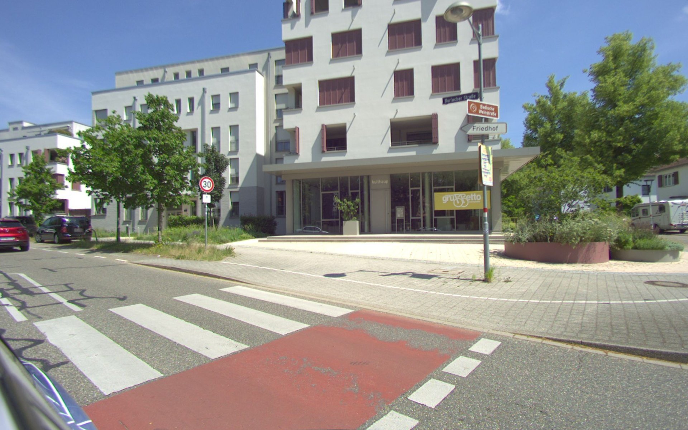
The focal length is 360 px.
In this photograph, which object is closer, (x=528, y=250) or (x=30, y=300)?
(x=30, y=300)

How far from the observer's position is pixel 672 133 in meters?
18.8

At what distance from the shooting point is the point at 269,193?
31.9m

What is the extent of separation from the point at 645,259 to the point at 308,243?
13463 millimetres

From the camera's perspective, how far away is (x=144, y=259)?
13222 mm

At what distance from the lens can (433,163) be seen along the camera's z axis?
67.1 ft

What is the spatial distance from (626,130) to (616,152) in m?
1.39

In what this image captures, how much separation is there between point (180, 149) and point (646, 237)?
59.0 ft

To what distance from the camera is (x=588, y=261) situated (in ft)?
34.4

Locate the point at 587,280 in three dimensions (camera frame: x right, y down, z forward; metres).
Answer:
(5.39, 1.40, 7.75)

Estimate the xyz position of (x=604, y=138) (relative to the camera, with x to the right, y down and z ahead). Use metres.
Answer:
(15.92, -4.38, 21.40)

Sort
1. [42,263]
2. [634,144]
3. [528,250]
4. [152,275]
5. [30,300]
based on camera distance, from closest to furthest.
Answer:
[30,300]
[152,275]
[528,250]
[42,263]
[634,144]

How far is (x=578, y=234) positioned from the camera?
10.4 m

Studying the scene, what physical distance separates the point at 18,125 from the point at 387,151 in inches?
2064

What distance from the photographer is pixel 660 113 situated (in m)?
20.6

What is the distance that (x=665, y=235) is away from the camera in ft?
39.0

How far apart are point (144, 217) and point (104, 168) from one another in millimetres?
18679

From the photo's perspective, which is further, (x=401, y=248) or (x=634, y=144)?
(x=634, y=144)

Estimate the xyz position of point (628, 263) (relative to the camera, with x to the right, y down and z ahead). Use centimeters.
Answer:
(843, 140, 1041)

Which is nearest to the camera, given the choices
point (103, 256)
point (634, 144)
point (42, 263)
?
point (42, 263)

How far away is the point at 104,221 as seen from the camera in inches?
1368

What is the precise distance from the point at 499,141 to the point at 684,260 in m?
10.5
